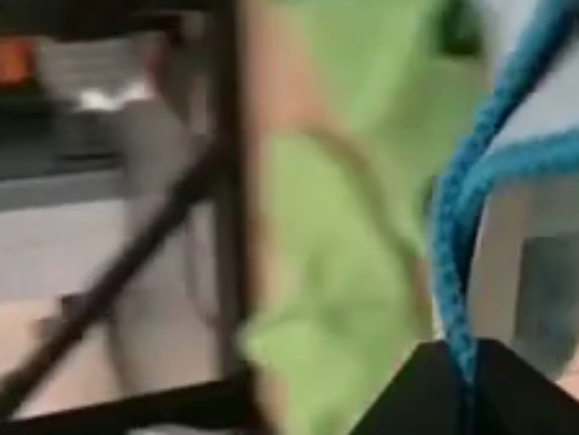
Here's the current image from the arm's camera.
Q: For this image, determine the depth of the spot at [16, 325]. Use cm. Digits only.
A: 576.6
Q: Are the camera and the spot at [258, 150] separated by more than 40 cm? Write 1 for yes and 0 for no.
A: 1
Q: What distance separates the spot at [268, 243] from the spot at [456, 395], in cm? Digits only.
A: 56.2
